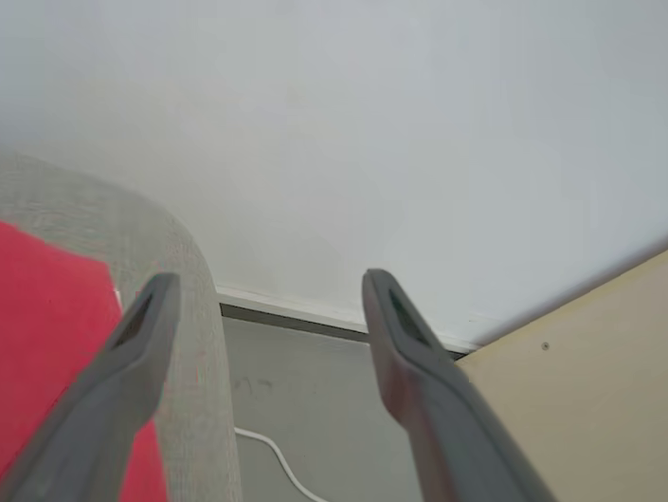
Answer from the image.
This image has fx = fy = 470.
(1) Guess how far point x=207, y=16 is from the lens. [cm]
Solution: Estimated at 36.0 cm.
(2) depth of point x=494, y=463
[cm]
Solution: I'd say 7.0 cm.
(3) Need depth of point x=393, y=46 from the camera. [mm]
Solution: 411 mm, roughly.
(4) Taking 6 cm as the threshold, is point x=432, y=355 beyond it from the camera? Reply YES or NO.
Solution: YES.
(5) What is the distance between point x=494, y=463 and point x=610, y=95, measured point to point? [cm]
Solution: My estimate is 52.4 cm.
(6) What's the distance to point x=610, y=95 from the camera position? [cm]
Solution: The depth is 49.1 cm.
